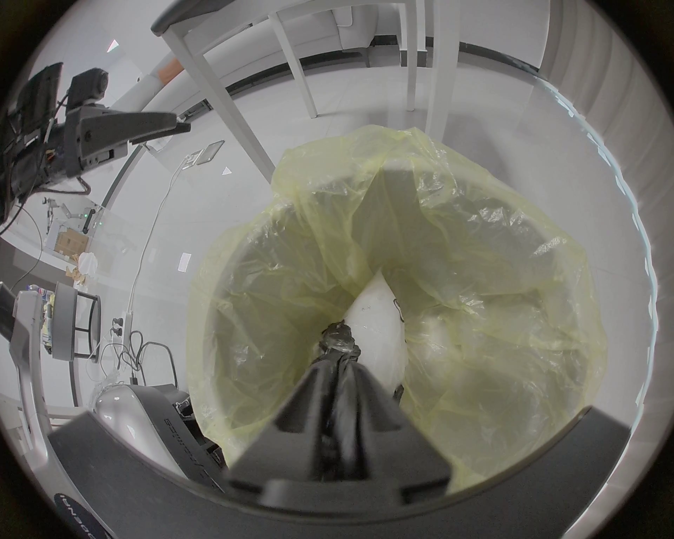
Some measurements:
**Which has more distance from the camera: the surface at <177, 212> or the surface at <390, 180>?**
the surface at <177, 212>

**Which is further into the scene, the surface at <374, 194> or the surface at <169, 280>?**
the surface at <169, 280>

**How far does the surface at <200, 130> lie from the point of view of this shot (inches)?**
about 32.3 inches

